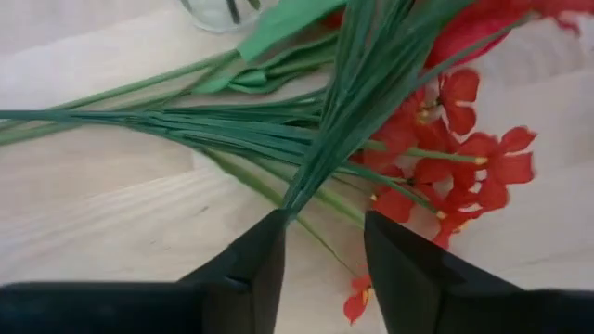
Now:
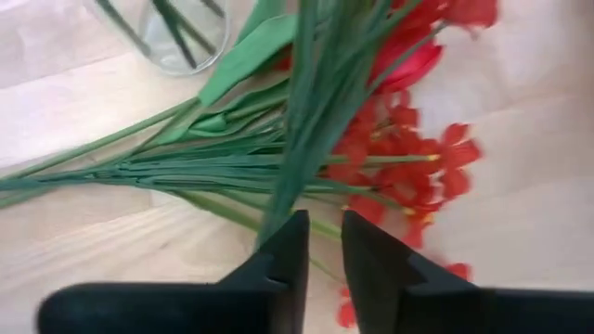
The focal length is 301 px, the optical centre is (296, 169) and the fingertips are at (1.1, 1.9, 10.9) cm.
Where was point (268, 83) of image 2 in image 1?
[315, 40]
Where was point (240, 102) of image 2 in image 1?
[284, 58]
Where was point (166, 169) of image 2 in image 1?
[198, 125]
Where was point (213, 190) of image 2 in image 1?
[241, 155]
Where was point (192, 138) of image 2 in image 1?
[228, 92]
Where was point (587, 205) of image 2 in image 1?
out of view
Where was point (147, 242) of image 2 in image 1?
[185, 205]
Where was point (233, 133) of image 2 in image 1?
[272, 90]
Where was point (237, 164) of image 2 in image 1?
[270, 133]
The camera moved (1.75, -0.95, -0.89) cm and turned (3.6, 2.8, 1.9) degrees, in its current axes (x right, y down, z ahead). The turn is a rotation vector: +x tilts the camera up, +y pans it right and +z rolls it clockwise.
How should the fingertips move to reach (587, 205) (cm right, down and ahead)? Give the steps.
Match in image 1: out of view, so can't triangulate
Depth ≈ 17.2 cm
Right of the camera ≈ 16.8 cm
Down from the camera ≈ 2.1 cm
Offset = (right, down, depth) − fingertips = (16.8, 2.1, 17.2) − (1.1, 1.9, 10.9) = (15.7, 0.2, 6.3) cm
Would closing now pinch that exact spot? no
